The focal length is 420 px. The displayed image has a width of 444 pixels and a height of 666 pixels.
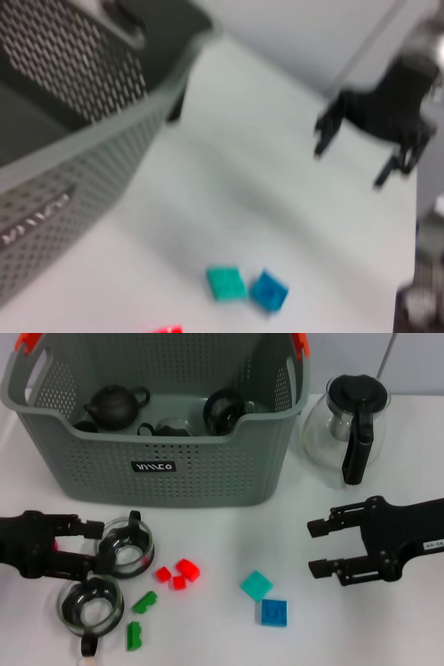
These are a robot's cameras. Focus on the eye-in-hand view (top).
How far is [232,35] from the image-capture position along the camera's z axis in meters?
0.900

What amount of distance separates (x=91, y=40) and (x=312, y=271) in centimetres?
32.2

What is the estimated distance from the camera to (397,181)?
72.5 centimetres

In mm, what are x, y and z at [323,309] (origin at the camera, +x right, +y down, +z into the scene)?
(105, 139, 423)

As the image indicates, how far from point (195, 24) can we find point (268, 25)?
2.059ft

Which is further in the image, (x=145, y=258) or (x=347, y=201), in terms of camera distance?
(x=347, y=201)

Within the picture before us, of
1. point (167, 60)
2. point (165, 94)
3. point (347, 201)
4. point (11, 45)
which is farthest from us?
point (347, 201)

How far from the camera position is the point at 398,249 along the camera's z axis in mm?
567

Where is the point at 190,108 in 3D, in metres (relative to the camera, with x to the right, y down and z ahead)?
(-0.038, -0.086, 0.594)

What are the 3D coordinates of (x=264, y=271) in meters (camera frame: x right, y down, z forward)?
(0.046, 0.099, 0.411)

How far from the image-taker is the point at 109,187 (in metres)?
0.328

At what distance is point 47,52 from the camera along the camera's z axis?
407mm

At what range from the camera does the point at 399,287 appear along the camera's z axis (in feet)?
1.678

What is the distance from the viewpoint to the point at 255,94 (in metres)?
0.727

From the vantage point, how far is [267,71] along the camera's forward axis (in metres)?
0.834

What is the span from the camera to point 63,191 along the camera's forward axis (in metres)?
0.239

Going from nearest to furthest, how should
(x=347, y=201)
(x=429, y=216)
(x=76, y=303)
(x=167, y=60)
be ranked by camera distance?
1. (x=76, y=303)
2. (x=167, y=60)
3. (x=347, y=201)
4. (x=429, y=216)

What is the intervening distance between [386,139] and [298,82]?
545 millimetres

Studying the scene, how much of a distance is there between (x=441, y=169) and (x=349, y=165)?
0.360 metres

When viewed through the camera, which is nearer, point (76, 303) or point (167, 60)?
point (76, 303)

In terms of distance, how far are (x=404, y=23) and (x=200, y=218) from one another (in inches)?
24.74

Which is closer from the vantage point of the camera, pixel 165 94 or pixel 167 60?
pixel 165 94

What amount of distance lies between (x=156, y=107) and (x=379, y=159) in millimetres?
595
